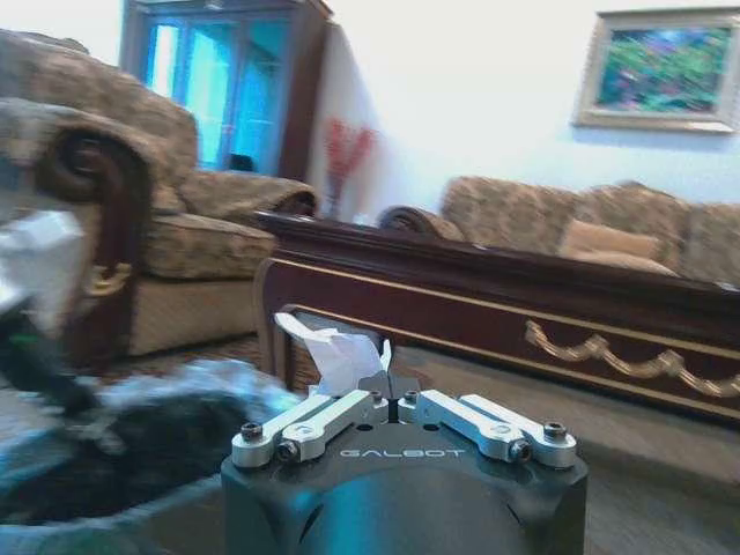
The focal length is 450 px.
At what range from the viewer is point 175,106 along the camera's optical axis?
200.4cm

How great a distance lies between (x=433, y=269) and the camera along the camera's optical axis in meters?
0.885

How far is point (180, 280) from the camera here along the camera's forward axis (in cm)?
139.5

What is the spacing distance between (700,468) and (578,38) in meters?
2.481

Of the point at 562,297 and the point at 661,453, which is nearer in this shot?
the point at 562,297

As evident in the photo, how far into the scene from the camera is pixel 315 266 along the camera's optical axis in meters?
0.995

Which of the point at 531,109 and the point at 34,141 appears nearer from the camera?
the point at 34,141

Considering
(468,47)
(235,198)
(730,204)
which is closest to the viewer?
(235,198)

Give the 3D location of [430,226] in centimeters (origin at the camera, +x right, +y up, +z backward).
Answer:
(31.6, 25.7, -215.3)

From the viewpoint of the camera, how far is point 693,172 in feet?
8.141

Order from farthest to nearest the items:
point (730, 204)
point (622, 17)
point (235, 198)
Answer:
point (622, 17) → point (730, 204) → point (235, 198)

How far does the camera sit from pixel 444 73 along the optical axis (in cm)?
304.0

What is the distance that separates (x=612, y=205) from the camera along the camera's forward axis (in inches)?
94.78

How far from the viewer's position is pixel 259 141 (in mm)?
3273

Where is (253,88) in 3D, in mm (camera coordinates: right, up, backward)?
(-797, 1387, -3259)

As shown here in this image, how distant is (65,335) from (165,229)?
0.372 metres

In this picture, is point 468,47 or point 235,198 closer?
point 235,198

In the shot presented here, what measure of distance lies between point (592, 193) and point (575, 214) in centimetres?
16.3

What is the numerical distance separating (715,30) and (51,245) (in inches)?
127.65

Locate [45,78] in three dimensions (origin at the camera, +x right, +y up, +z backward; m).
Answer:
(-1.052, 0.668, -1.483)

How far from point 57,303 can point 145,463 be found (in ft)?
2.951

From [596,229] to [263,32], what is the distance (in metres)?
2.558

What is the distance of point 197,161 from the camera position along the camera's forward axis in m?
2.106
